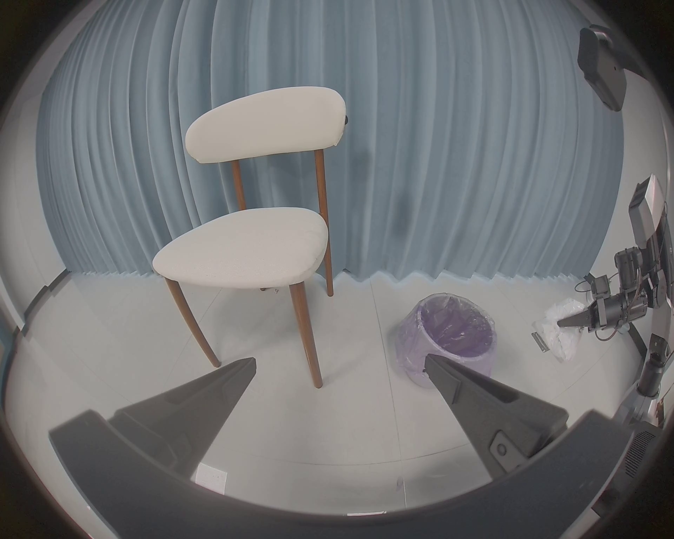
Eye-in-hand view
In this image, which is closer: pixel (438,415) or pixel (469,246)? Pixel (438,415) is in front.
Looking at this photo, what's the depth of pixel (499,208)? Pixel (499,208) sits about 25.8 inches away.
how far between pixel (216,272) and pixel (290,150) Somewhere around 15.9 inches.
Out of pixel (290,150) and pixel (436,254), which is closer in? Pixel (290,150) is closest.
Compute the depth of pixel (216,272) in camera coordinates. 10.5 inches from the camera.
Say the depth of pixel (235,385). It's 2.7 inches away.
